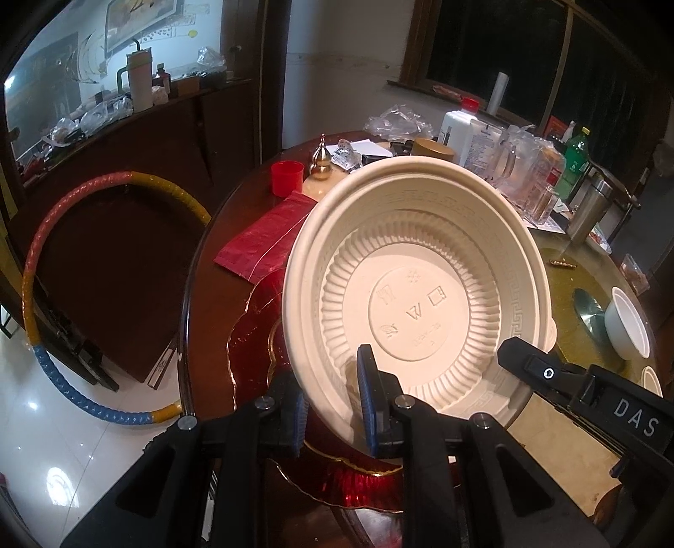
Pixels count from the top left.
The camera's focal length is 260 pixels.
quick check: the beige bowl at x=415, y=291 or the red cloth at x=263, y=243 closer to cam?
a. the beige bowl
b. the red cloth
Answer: a
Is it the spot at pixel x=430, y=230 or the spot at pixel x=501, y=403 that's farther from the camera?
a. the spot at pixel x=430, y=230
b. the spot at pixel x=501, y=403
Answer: a
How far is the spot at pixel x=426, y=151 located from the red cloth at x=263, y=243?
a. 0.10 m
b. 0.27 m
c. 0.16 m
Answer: b
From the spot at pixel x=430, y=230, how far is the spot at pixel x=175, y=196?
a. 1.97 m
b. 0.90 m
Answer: b
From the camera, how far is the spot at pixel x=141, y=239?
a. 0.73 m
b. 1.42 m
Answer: a
